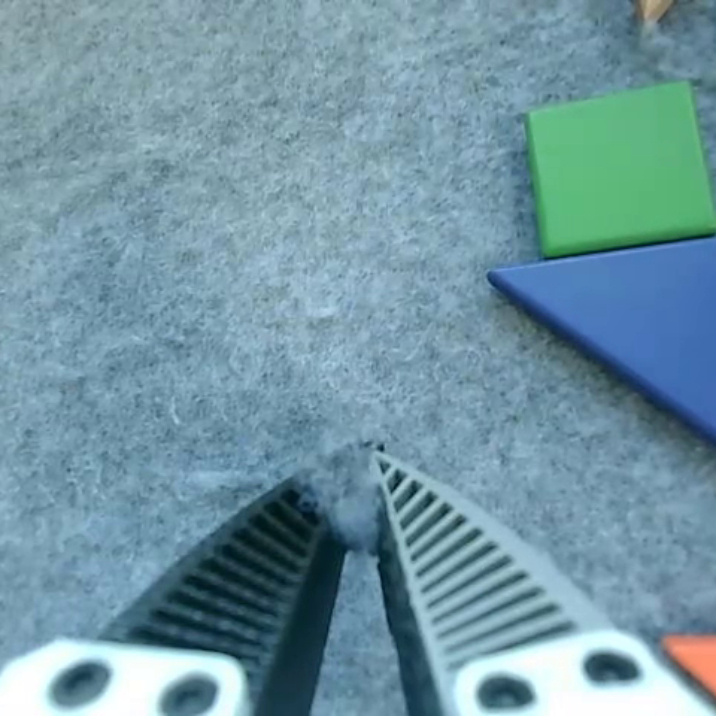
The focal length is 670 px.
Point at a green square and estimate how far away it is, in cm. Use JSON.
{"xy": [619, 170], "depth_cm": 14.0}
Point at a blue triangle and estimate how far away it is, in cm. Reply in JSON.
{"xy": [652, 309], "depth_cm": 13.3}
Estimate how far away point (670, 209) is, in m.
0.135
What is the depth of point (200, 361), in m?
0.167
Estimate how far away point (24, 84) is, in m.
0.199
